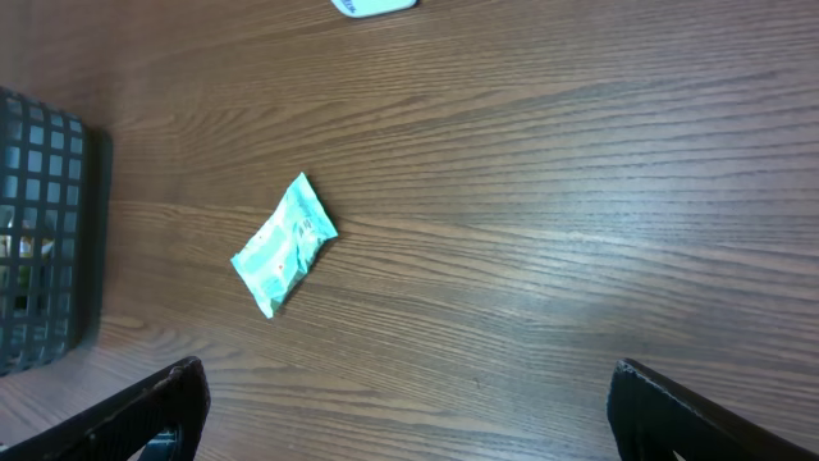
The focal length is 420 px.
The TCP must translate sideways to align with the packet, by 5.4 inches left.
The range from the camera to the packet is 16.9 inches.
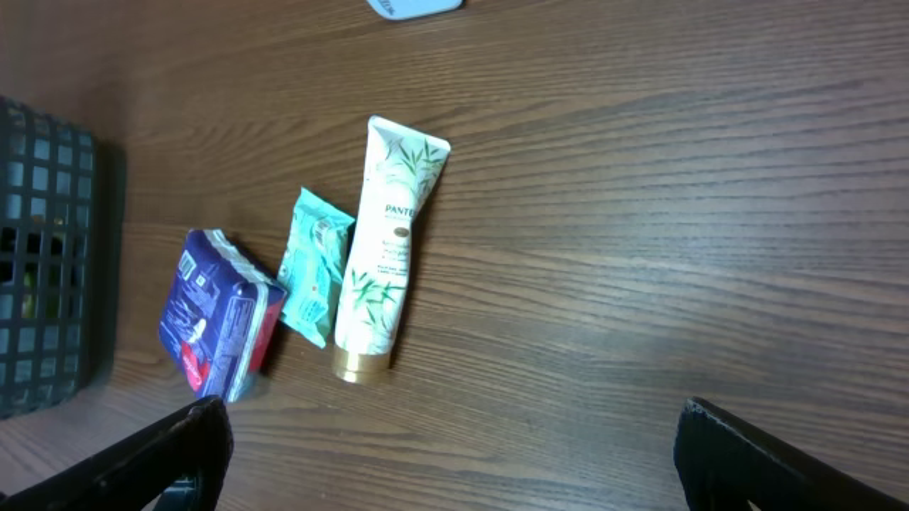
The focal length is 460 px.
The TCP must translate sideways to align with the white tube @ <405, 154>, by 1.5 inches left.
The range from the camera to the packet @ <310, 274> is 16.7 inches.
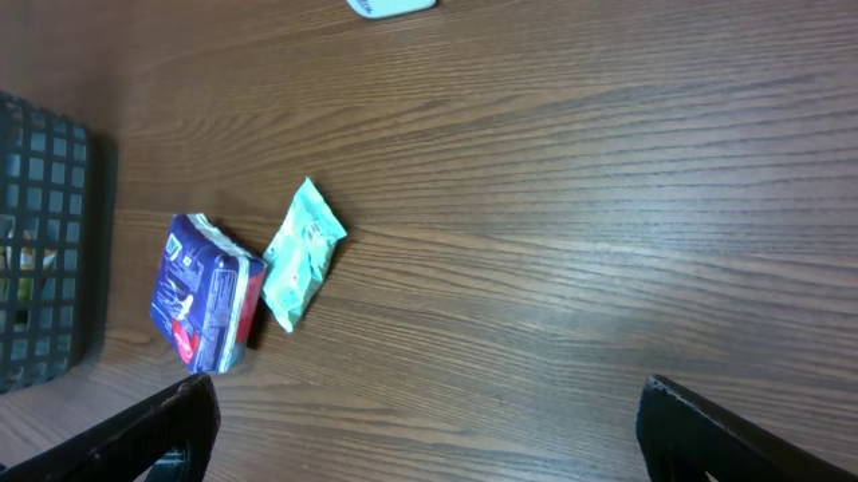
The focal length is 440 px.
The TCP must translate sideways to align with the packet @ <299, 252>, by 4.9 inches left.
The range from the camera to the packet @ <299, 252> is 16.6 inches.
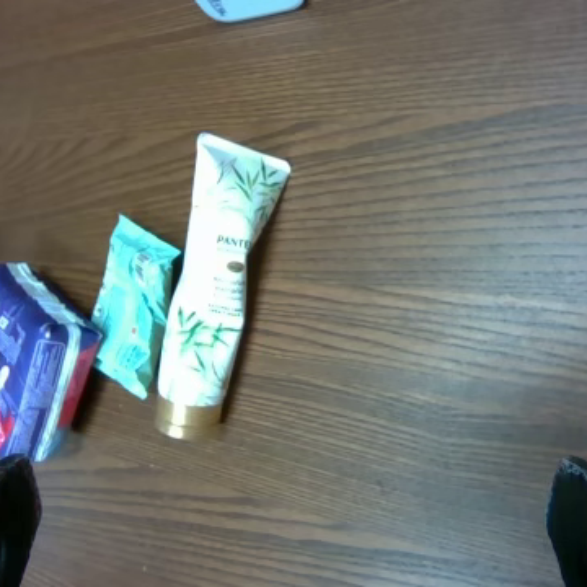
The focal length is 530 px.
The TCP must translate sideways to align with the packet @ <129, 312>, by 5.2 inches left.
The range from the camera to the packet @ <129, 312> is 16.7 inches.
